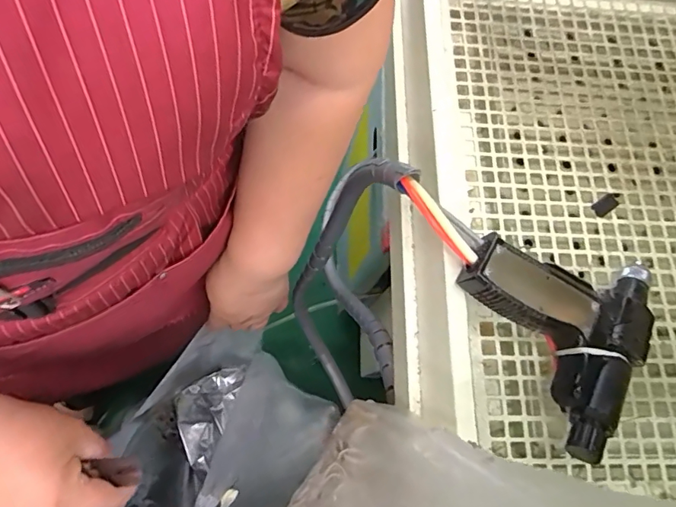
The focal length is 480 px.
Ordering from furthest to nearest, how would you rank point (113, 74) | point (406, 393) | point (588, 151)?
point (588, 151), point (406, 393), point (113, 74)

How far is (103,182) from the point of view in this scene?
15.4cm

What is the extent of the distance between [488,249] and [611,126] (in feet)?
0.67

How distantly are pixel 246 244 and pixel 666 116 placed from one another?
0.38 meters

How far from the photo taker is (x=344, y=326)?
1079 millimetres

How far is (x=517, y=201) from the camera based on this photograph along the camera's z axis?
385 mm

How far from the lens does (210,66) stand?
0.484ft

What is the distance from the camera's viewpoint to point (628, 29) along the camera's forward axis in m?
0.46

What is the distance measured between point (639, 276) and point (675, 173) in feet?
0.38

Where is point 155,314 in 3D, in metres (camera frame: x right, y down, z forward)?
(-0.159, 0.053, 0.410)

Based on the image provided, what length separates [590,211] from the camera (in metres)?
0.39

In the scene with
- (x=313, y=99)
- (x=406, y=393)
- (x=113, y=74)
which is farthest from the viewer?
(x=406, y=393)

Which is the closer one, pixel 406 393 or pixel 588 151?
pixel 406 393

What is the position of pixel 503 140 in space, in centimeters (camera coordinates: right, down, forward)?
(13.6, -9.3, 40.0)

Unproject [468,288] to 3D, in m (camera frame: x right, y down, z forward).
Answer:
(0.083, 0.022, 0.308)

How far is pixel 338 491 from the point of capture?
317 millimetres

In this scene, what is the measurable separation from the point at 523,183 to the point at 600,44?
170 millimetres

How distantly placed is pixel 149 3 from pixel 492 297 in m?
0.25

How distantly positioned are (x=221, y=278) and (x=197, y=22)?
30.7 centimetres

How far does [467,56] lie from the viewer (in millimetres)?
426

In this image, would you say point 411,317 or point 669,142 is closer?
point 411,317

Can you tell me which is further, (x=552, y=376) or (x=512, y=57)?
(x=512, y=57)

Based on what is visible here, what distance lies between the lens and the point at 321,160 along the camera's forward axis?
0.33m
